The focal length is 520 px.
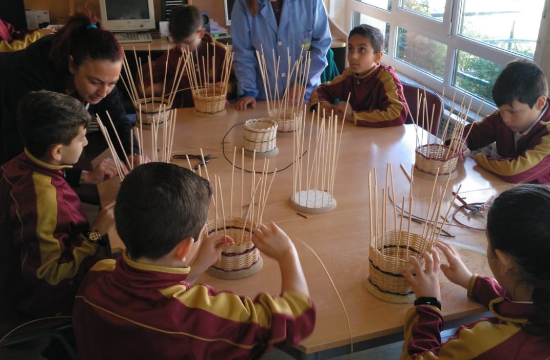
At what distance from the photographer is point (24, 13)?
4107mm

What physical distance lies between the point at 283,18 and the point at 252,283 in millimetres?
1885

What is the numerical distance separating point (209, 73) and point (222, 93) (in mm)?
706

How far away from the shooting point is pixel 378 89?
2600mm

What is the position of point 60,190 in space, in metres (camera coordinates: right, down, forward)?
(-0.62, 0.03, 1.53)

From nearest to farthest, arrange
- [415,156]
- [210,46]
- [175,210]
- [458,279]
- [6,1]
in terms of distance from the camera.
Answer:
[175,210] < [458,279] < [415,156] < [210,46] < [6,1]

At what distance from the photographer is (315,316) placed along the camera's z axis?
1146 mm

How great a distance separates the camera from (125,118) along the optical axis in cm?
231

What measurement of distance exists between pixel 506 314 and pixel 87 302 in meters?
0.86

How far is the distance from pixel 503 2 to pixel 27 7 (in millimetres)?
3592

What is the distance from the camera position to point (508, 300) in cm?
111

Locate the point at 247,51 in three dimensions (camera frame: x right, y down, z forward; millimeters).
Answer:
(-154, -724, 2941)

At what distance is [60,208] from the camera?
1492 mm

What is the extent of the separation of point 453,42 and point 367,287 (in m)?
2.60

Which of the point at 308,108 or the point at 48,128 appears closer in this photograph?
the point at 48,128

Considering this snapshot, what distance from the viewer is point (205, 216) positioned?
1.13 meters

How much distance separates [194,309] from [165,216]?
19 cm

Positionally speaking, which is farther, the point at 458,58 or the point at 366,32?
the point at 458,58

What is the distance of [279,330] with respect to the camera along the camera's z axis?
1055mm

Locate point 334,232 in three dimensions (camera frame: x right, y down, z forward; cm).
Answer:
(18, 16, 160)

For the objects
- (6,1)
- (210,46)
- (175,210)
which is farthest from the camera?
(6,1)

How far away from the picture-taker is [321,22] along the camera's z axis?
9.52 ft

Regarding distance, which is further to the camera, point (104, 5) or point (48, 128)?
point (104, 5)
